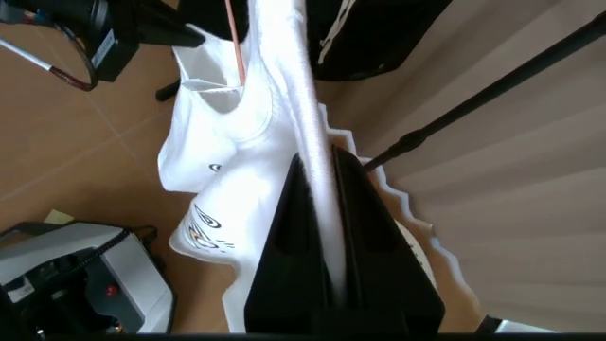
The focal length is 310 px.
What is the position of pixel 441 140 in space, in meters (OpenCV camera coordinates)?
(0.493, -0.102, 1.058)

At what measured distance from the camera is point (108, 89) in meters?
1.186

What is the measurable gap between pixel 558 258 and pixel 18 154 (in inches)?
71.17

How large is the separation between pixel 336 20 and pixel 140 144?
3.103 feet

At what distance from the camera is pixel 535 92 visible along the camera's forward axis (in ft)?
2.341

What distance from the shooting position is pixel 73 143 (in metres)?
1.100

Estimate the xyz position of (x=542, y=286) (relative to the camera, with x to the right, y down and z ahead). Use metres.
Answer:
(0.824, 0.397, 1.025)

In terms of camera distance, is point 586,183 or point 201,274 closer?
point 586,183

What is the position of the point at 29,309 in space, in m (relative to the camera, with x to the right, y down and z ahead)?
(-0.718, 0.370, 0.799)

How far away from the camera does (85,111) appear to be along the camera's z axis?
3.741ft

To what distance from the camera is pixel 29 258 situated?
79.4 centimetres

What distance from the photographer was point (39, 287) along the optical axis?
0.806 m

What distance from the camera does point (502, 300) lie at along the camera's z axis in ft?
3.851

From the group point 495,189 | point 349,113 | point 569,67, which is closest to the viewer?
point 569,67

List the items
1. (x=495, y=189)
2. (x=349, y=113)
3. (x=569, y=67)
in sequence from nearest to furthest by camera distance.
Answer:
(x=569, y=67) < (x=495, y=189) < (x=349, y=113)

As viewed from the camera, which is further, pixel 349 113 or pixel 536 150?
pixel 349 113

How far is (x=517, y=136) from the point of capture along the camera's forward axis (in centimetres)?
82.7

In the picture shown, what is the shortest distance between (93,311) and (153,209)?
0.388m

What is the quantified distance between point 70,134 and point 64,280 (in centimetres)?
55.4

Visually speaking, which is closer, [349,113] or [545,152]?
[545,152]

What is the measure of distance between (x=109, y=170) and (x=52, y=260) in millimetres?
390

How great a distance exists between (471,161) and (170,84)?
3.850ft

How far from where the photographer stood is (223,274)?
1.166 metres
